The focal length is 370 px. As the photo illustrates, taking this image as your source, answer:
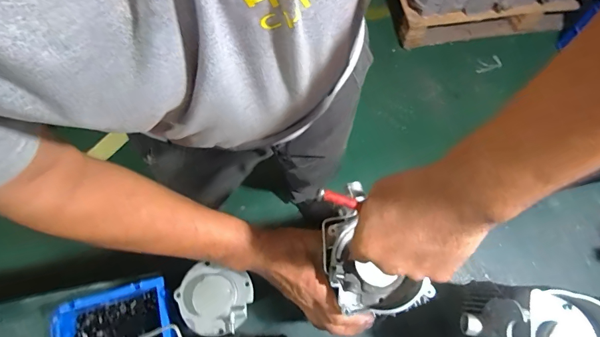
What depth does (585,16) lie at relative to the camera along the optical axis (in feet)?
5.102

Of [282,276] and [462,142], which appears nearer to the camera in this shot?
[462,142]

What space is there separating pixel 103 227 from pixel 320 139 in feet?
1.378

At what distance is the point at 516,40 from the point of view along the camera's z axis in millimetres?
1625

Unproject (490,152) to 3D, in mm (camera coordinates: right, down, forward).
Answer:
(122, -11, 236)

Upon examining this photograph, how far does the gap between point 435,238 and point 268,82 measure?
175 millimetres

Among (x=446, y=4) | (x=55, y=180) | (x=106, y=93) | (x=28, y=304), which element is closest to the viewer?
(x=106, y=93)

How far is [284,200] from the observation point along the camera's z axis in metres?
1.392

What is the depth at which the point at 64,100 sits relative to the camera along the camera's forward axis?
0.651 feet

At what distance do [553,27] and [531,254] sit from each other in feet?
4.837

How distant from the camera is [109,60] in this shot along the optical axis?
18.8 centimetres

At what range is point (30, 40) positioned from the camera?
163mm

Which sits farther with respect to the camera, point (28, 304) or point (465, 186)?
point (28, 304)

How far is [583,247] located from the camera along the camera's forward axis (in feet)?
2.132

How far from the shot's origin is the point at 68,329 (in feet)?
1.846

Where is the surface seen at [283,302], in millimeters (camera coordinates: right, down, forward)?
(-27, 218, 614)

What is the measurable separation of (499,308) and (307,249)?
0.230 metres

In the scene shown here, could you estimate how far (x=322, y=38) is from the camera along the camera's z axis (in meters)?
0.246

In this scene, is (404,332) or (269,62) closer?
(269,62)

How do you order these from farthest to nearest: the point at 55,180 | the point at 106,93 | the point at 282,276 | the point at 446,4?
the point at 446,4, the point at 282,276, the point at 55,180, the point at 106,93

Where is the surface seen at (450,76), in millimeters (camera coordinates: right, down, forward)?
(641, -393, 1568)

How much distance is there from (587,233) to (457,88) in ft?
3.322

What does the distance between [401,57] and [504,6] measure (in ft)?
1.474
